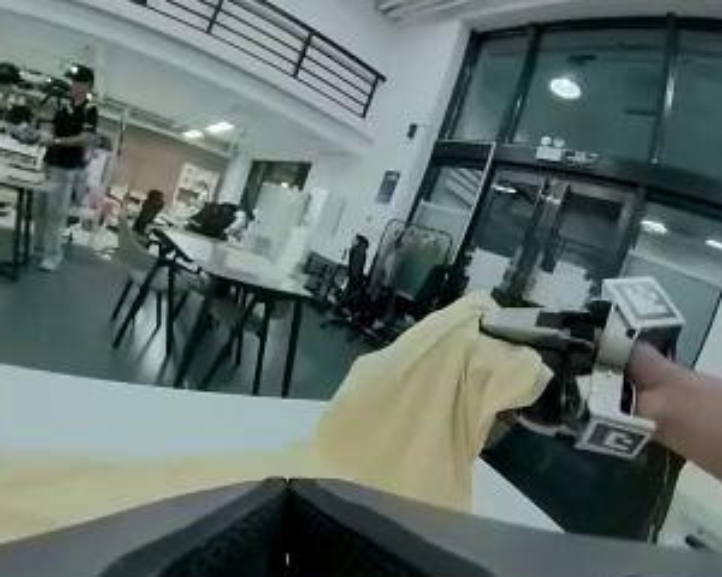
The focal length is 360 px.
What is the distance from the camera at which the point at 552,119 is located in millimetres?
3959

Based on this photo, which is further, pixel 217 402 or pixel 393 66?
pixel 393 66

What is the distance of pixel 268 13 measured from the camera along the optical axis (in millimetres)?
4144

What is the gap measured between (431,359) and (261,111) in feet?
17.671

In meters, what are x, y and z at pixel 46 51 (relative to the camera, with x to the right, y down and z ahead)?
(-4.270, -3.513, 3.462)

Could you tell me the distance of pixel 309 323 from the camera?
14.509ft

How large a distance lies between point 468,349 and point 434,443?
95 millimetres

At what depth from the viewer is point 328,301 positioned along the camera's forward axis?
5093mm

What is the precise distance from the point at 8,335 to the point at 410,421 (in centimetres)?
227.0

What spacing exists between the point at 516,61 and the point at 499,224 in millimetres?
2329

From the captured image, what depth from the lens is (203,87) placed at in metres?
4.258

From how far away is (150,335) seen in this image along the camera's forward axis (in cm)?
226.7

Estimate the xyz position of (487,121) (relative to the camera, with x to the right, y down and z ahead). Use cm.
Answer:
(170.1, -217.1, 458.5)

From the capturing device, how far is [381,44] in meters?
5.352

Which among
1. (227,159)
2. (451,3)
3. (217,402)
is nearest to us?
(217,402)

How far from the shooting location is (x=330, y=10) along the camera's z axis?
468.9 cm

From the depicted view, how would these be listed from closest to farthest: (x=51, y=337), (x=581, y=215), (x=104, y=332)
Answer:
1. (x=51, y=337)
2. (x=104, y=332)
3. (x=581, y=215)

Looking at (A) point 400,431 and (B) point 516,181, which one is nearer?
(A) point 400,431

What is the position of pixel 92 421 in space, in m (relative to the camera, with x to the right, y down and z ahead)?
(-0.350, 0.180, 0.383)

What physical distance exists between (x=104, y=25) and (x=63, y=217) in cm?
237.9

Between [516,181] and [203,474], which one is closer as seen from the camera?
[203,474]

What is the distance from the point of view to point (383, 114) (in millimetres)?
5384

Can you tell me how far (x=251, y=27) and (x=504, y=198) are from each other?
3.743 meters
